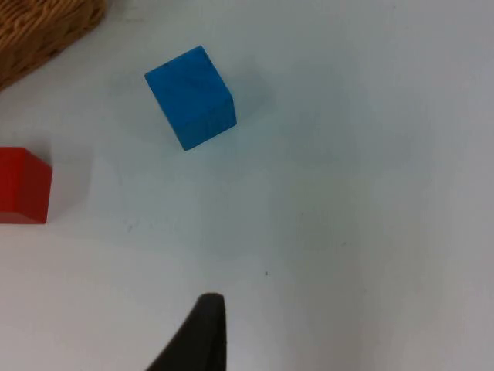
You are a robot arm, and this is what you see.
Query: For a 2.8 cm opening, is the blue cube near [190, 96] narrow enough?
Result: no
